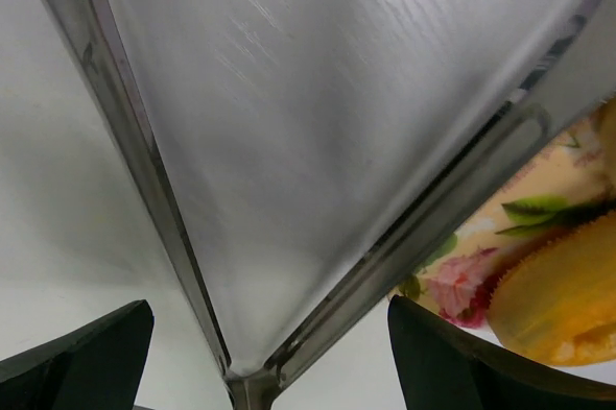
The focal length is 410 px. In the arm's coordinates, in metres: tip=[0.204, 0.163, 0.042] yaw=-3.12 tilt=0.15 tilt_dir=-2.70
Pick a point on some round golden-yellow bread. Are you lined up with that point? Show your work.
Round golden-yellow bread: pixel (564, 299)
Spot straight below the gripper: (264, 274)
Offset right in the picture ~ 0.097 m
Offset up in the picture ~ 0.010 m, ignoring height (the point only appears below the landing spot because of the viewpoint)
Picture right, in the arm's axes = (cos(yaw), sin(yaw)) = (cos(-3.12), sin(-3.12)) = (-1.000, -0.022)
Picture up, in the arm's axes = (-sin(yaw), cos(yaw)) = (0.022, -1.000)
Move = offset right * picture right + offset up * picture up = 0.097 * (-1.000, -0.022) + 0.010 * (0.022, -1.000) = (-0.097, -0.012) m
Target = tip + move = (0.204, 0.163) + (-0.097, -0.012) = (0.107, 0.151) m
Length of the move = sqrt((-0.097)**2 + (-0.012)**2) = 0.098 m
Lined up (within 0.02 m)? 0.098 >= 0.02, so no
